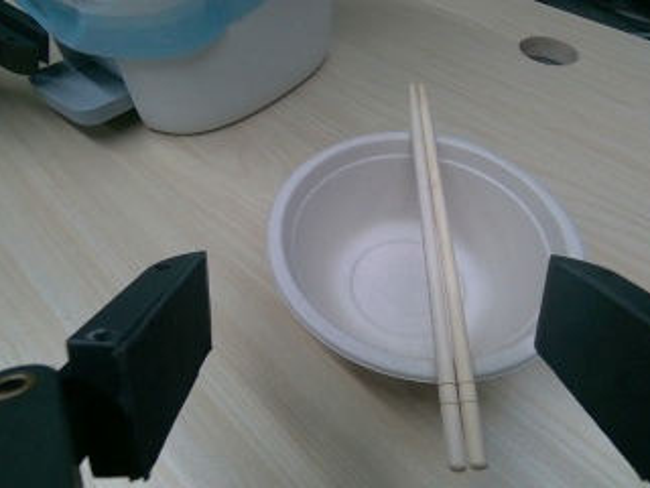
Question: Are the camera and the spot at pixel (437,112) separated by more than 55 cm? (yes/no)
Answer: No

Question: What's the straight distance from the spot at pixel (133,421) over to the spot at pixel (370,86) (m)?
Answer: Somewhere around 0.311 m.

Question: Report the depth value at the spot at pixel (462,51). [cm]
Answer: About 36.9 cm.

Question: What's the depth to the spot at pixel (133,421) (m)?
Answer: 0.066 m or so.

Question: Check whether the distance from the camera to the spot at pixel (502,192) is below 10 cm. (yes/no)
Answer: No

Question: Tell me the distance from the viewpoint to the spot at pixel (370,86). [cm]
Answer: It's about 33.3 cm away.

